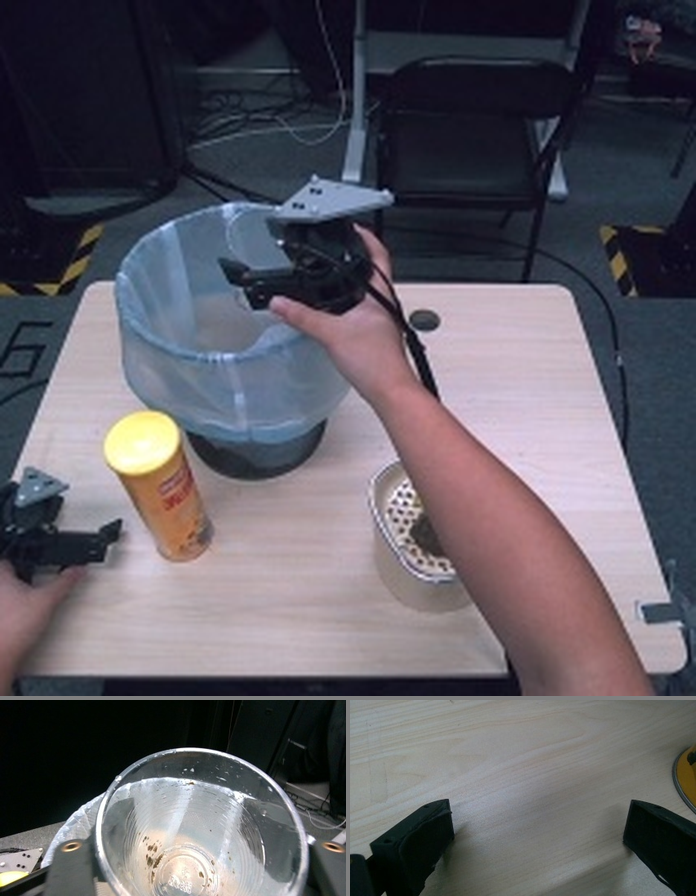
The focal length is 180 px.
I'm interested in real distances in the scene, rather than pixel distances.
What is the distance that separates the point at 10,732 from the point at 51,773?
245mm

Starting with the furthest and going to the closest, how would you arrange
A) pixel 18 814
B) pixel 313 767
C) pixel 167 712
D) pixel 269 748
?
pixel 313 767, pixel 269 748, pixel 167 712, pixel 18 814

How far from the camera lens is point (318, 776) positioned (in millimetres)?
1807

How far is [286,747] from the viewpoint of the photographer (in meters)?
1.338

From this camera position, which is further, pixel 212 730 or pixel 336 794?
pixel 336 794

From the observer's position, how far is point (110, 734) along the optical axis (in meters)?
1.050

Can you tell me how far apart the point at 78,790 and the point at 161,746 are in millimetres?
639

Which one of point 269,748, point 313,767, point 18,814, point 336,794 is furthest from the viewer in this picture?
point 313,767

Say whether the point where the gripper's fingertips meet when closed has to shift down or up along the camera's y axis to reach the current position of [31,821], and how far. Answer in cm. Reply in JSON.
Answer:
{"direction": "down", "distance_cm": 13.4}

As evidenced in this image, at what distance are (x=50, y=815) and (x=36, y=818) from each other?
0.071 metres

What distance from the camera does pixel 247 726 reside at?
4.450 feet

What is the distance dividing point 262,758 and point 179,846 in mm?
1517

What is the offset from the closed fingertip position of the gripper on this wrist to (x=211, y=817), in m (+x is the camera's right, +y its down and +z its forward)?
(0.024, 0.010, 0.036)

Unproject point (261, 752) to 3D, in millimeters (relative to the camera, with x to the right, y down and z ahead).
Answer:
(712, -362, 1414)

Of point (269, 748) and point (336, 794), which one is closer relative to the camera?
point (269, 748)

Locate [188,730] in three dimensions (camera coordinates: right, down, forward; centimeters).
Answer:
(12.0, -52.3, 137.9)

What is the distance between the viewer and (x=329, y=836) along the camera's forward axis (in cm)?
149.6

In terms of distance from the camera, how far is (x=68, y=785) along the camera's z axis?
1063 millimetres

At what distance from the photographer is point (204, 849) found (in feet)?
0.478

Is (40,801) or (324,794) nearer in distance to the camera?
(40,801)

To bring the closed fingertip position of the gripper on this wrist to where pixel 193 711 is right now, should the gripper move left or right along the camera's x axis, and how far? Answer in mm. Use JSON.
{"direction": "right", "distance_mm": 149}

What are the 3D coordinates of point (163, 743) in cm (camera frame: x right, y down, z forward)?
(-6.7, -39.8, 130.6)

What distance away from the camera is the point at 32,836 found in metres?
1.094

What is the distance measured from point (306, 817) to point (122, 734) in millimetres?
1808

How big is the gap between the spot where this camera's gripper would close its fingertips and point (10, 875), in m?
0.330

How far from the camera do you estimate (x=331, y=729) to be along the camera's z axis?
155.8 cm

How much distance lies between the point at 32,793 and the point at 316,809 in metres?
2.417
